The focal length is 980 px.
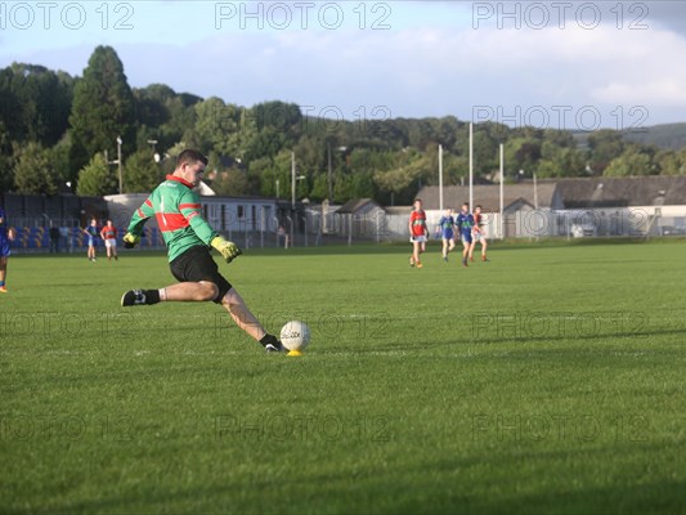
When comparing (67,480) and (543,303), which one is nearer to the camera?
(67,480)

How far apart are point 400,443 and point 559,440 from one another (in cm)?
98

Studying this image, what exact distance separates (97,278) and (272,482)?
915 inches

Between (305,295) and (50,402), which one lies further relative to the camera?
(305,295)

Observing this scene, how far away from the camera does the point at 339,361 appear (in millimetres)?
9531

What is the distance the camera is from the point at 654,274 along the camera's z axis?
86.5ft

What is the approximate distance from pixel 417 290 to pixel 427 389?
42.3 ft

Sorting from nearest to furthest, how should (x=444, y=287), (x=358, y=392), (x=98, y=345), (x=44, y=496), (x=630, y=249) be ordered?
(x=44, y=496), (x=358, y=392), (x=98, y=345), (x=444, y=287), (x=630, y=249)

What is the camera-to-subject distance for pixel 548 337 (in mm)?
11505

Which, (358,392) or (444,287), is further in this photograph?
(444,287)

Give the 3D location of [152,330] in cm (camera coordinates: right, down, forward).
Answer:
(-252, 96, 1291)

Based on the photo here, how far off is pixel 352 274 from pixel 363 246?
42.8 metres

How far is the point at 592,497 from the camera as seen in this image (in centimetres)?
481

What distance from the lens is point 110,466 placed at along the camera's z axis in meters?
5.49

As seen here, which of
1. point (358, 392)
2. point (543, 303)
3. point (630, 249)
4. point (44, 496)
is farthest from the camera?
point (630, 249)

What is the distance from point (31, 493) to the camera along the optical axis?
499 cm

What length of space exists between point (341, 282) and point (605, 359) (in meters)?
14.7

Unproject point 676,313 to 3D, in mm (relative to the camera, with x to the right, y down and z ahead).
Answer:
(4977, 836, 14588)

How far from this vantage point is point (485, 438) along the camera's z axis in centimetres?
608

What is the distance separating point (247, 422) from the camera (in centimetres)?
662

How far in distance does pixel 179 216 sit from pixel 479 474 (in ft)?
17.4

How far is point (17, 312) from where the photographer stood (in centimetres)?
1595

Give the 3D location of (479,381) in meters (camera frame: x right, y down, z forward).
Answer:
(1.15, 1.05, 8.25)
